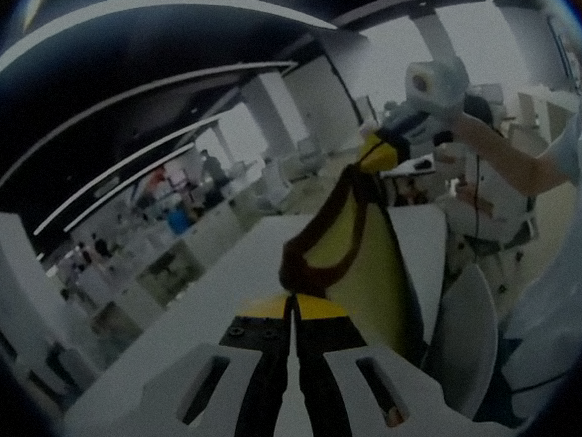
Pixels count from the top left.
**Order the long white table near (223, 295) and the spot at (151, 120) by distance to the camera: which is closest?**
The long white table near (223, 295).

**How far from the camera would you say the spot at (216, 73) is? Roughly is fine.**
Around 2.8 metres.

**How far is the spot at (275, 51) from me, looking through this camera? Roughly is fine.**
Around 3.1 metres.

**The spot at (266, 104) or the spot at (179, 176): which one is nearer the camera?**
The spot at (266, 104).

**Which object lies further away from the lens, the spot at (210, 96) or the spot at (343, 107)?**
The spot at (343, 107).

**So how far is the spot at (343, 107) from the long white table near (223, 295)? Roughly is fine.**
Around 5.0 metres.

